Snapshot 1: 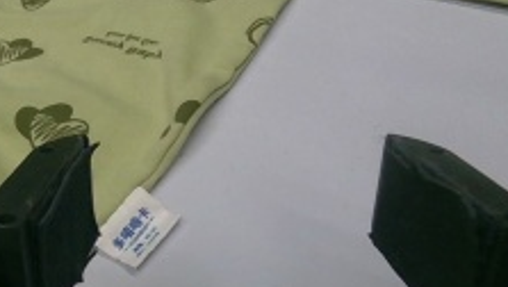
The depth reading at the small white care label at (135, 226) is 165 millimeters.
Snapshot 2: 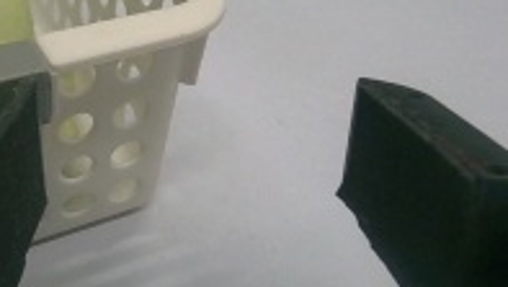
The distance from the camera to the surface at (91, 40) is 107 millimeters.
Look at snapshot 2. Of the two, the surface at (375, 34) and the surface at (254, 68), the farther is the surface at (375, 34).
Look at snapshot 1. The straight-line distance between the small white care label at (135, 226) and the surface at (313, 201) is 62 millimeters.
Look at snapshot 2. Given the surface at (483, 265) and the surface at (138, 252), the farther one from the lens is the surface at (138, 252).
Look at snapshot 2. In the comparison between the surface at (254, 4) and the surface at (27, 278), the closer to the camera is the surface at (27, 278).
